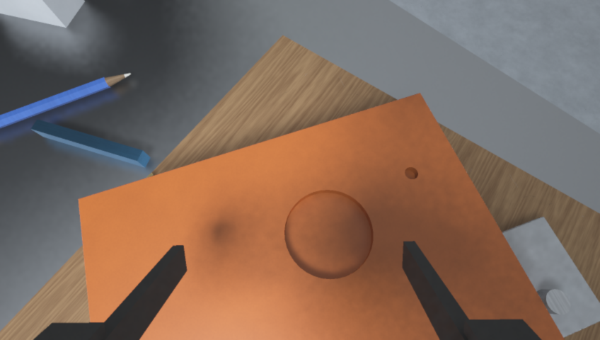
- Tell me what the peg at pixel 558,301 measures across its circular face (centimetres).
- ~1.6 cm
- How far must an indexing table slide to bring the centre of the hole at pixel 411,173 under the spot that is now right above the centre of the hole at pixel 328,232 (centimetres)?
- ~6.1 cm
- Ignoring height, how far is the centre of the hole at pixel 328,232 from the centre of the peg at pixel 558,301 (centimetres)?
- ~15.9 cm
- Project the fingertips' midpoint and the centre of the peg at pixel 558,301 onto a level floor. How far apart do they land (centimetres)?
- ~17.5 cm
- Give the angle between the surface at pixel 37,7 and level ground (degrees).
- ~90 deg
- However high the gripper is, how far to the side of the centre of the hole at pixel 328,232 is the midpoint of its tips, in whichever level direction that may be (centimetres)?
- ~2.5 cm
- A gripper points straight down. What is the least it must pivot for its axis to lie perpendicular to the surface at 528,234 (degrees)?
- ~0 deg
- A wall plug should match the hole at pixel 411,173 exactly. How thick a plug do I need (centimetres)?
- ~0.8 cm
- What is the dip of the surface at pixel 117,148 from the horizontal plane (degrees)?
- ~0 deg
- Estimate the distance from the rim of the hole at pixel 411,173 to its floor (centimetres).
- ~0.5 cm
